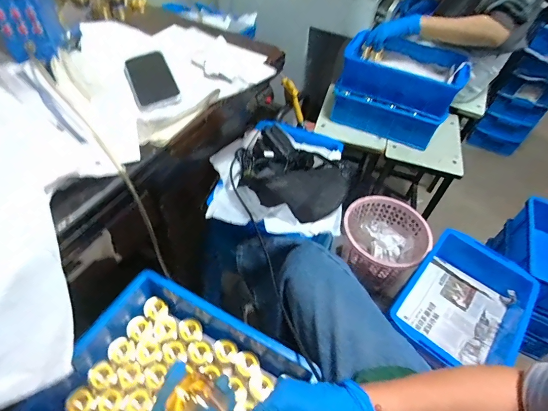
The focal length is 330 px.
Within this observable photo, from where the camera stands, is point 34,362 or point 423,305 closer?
point 34,362

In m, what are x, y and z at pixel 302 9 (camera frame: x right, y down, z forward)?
(0.108, -0.752, 1.271)

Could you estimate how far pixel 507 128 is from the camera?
1.601m

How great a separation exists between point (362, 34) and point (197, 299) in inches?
38.28

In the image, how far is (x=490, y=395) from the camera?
12.87 inches

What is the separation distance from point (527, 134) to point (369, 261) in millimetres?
1274

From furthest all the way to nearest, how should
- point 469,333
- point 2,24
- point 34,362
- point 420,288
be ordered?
point 420,288
point 469,333
point 2,24
point 34,362

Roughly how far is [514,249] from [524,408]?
99.7cm

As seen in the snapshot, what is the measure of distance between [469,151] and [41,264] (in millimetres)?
1945

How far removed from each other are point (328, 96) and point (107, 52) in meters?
0.671

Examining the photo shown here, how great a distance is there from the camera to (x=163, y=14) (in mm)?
814

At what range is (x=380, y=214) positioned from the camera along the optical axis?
45.55 inches

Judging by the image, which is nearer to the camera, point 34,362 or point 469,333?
point 34,362

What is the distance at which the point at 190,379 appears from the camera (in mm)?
272

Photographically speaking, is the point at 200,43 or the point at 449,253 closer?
the point at 200,43

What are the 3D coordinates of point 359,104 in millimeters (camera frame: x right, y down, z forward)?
(268, -317, 1038)

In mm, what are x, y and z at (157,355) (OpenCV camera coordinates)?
(-195, 251, 554)

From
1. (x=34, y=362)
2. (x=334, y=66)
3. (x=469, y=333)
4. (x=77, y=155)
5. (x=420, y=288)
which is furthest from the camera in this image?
(x=334, y=66)

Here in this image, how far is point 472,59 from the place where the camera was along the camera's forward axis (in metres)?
1.063

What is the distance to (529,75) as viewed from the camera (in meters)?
1.352

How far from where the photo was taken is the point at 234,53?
2.222 feet

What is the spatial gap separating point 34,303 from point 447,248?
2.960 ft

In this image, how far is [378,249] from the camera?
1051 mm
